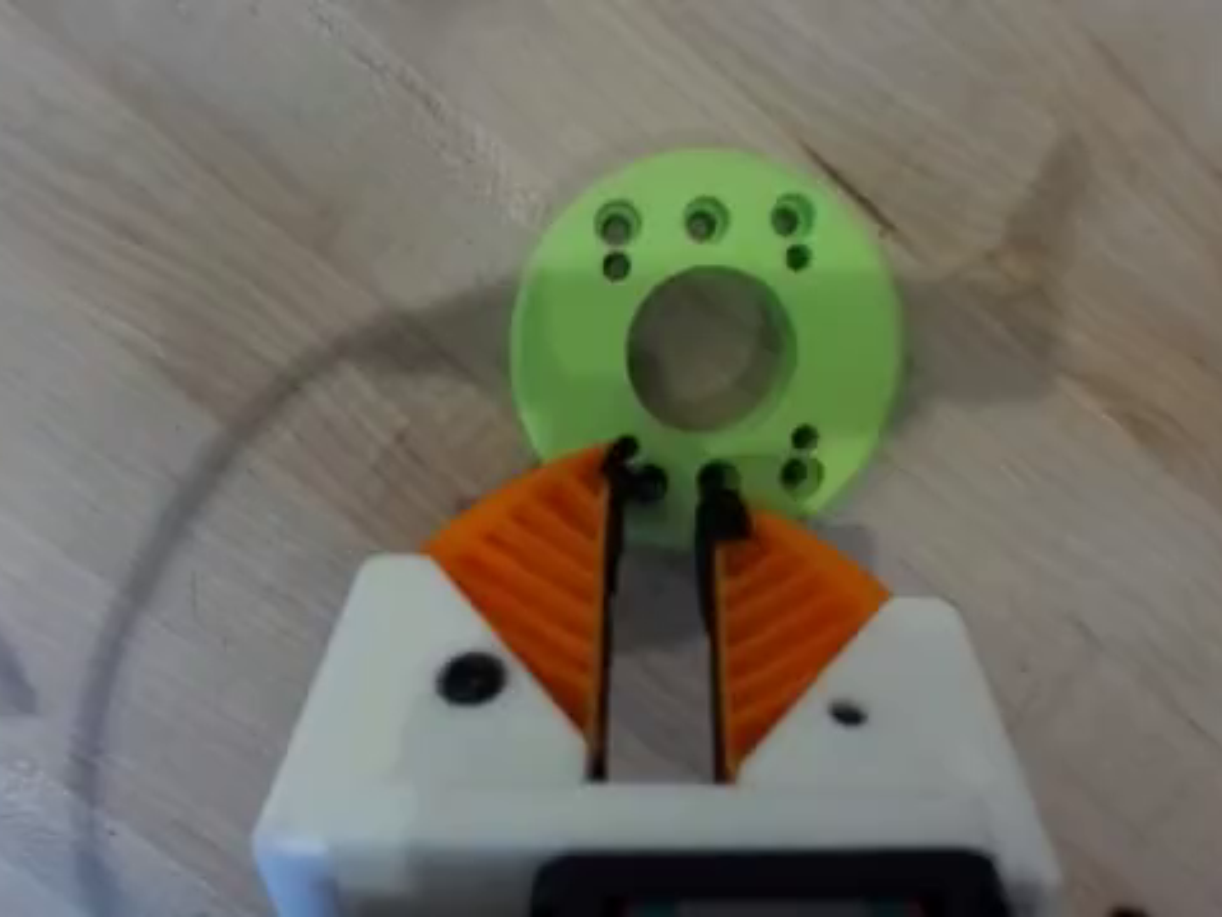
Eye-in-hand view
So which is further, the small dark screw near [472, 676] or the lime-green disc near [777, 230]? Reply in plain English.
Answer:
Of the small dark screw near [472, 676] and the lime-green disc near [777, 230], the more distant from the viewpoint is the lime-green disc.
Please work out how wide the lime-green disc near [777, 230] is. Reply in plain English.
Answer:
Side to side, the width of the lime-green disc near [777, 230] is about 8.8 centimeters.
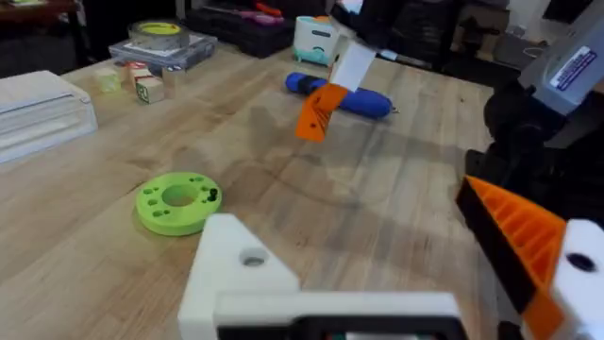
So which is further, the lime-green disc near [179, 197] or the tape roll near [156, 34]? Reply in plain English.
Answer:
Of the lime-green disc near [179, 197] and the tape roll near [156, 34], the more distant from the viewpoint is the tape roll.
